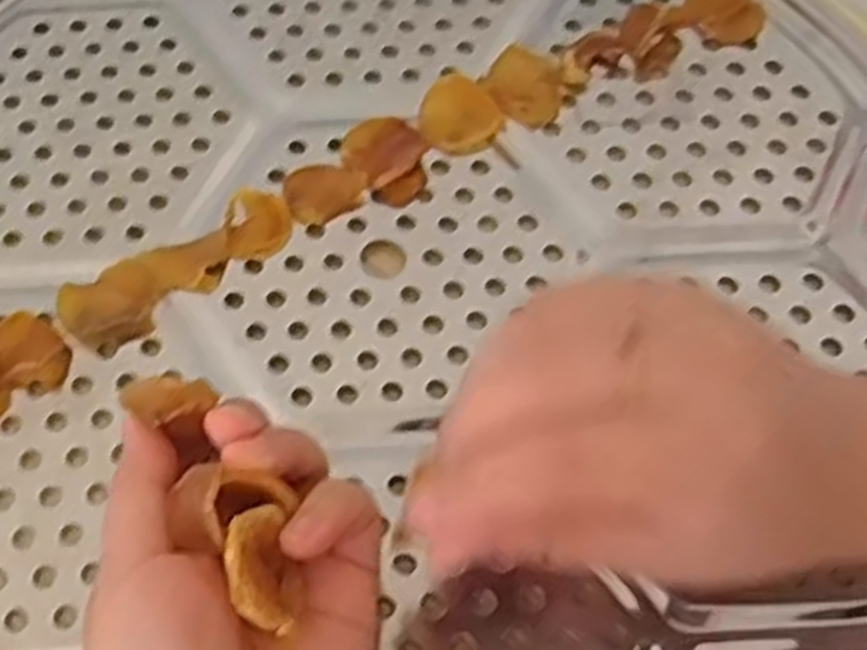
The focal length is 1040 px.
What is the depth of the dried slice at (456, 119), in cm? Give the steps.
Edge pixels: (435, 82), (485, 148)
Actual span ~ 3.4 cm
Span in the image = sqrt((485 - 435)**2 + (148 - 82)**2) = 83 px
Depth = focal length * actual span / span in the image = 1040 * 3.4 / 83 = 42.6 cm
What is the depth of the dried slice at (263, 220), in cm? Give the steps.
Edge pixels: (257, 189), (257, 261)
Actual span ~ 2.8 cm
Span in the image = 261 - 189 = 72 px
Depth = focal length * actual span / span in the image = 1040 * 2.8 / 72 = 40.4 cm
